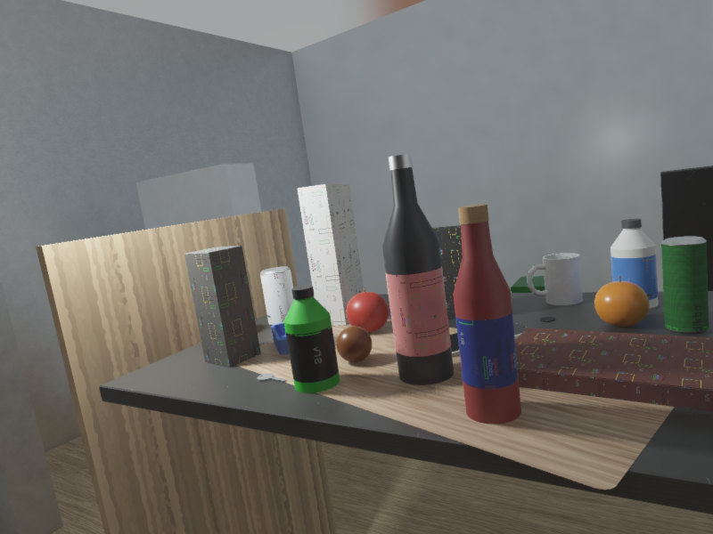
Which one is deeper in the image, pixel (316, 370) or the mug at pixel (559, 279)?
mug at pixel (559, 279)

i need the depth for the can at pixel (277, 293)
Measure in cm.
103.6

Please determine how far apart the mug at pixel (559, 279) and the bottle at pixel (485, 326) are. Measure in cm.
48.0

Work out which of pixel (700, 205) and the bottle at pixel (485, 326) is closer to the camera.
bottle at pixel (485, 326)

How far does the camera sit from pixel (293, 311), in cm?
66.3

